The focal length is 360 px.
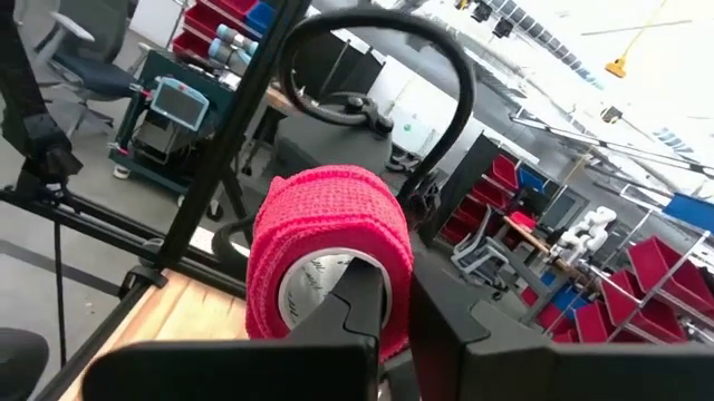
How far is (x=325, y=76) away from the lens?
13.255ft

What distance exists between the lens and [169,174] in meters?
2.500

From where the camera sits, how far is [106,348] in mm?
479

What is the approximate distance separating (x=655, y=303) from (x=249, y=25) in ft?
14.496

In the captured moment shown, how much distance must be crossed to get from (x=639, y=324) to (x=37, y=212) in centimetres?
337.5

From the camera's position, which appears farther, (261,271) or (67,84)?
(67,84)

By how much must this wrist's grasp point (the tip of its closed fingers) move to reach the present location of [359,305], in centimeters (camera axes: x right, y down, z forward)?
(-1.0, 0.1, -4.0)

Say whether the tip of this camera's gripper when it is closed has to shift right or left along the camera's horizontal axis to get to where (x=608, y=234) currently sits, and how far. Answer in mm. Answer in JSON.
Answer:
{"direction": "right", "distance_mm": 2173}

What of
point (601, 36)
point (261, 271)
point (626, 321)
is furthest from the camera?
point (601, 36)

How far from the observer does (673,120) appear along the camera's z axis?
3.874 metres

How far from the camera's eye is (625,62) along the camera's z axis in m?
1.595

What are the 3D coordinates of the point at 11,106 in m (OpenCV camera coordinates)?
(-0.537, -0.148, 0.553)

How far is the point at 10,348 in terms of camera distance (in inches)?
22.62

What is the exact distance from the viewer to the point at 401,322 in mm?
95

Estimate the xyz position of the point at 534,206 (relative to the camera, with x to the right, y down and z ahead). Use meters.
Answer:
(2.207, 0.054, 4.506)

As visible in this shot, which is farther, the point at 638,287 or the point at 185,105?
the point at 638,287

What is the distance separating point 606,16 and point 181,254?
4.241m

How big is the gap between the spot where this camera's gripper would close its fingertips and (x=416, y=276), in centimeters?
2.4

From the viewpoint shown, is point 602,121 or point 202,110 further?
point 602,121

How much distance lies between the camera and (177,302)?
61.6 centimetres

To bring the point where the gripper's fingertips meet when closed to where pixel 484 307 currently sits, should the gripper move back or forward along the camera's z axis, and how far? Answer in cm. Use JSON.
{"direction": "back", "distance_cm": 3.9}

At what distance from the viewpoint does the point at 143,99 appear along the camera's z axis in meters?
2.264

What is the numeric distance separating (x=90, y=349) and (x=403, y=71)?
4.709 meters

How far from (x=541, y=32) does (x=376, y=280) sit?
4.591 meters

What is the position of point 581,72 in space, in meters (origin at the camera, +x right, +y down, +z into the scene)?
(2.483, -1.443, 3.982)

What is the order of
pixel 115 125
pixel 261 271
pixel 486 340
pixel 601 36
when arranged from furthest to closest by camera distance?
1. pixel 601 36
2. pixel 115 125
3. pixel 261 271
4. pixel 486 340

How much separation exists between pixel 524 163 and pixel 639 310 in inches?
99.91
